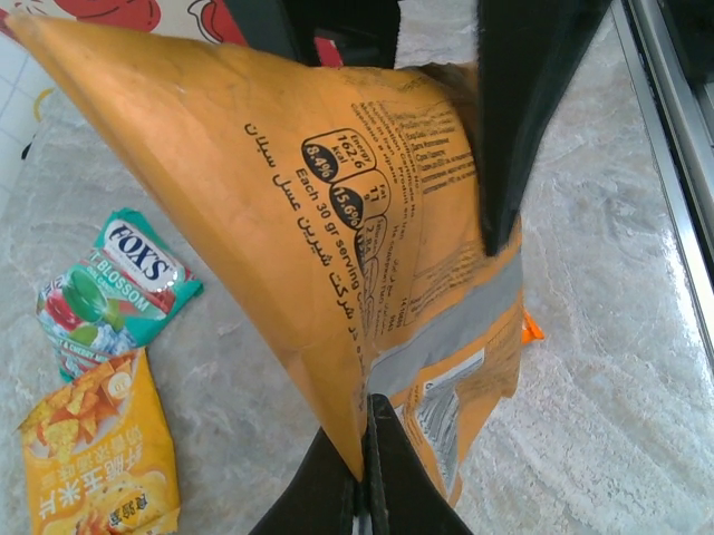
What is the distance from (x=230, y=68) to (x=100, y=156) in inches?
21.95

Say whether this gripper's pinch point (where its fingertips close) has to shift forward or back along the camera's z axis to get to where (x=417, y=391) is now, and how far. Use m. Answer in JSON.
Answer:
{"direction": "forward", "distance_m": 0.020}

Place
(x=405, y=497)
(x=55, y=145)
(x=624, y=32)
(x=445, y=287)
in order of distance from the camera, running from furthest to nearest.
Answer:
(x=55, y=145)
(x=624, y=32)
(x=445, y=287)
(x=405, y=497)

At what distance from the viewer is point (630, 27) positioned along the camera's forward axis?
13.21 inches

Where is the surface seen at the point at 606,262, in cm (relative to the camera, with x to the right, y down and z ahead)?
(15.9, -0.5, 27.5)

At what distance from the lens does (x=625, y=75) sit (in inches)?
12.62

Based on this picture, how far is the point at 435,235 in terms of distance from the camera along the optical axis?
9.0 cm

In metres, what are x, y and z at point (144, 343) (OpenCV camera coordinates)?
(-0.182, 0.064, 0.374)

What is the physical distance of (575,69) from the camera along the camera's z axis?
0.283ft

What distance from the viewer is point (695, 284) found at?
9.97 inches

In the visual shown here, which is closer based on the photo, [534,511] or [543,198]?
[534,511]

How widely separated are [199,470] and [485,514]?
8.00 inches

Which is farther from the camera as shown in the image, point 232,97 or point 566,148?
point 566,148

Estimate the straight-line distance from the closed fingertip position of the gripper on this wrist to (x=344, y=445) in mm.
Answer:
25

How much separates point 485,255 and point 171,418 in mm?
319

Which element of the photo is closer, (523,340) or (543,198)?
(523,340)

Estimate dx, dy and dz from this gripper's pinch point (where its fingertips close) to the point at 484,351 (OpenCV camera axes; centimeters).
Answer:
(3.9, -0.7, 4.2)

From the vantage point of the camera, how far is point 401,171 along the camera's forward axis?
0.08 m

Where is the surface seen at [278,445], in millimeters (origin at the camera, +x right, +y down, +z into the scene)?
(-54, 123, 306)

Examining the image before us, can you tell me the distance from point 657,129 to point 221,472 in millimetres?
389

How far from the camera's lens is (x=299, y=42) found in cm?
11.1

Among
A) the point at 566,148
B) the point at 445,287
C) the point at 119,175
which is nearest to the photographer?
the point at 445,287

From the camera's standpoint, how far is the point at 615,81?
1.053ft

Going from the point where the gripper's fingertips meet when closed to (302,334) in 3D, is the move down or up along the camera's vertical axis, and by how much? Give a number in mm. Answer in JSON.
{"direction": "up", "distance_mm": 23}

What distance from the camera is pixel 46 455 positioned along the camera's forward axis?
0.34 meters

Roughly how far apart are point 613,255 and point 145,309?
35.9cm

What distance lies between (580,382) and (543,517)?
0.08 metres
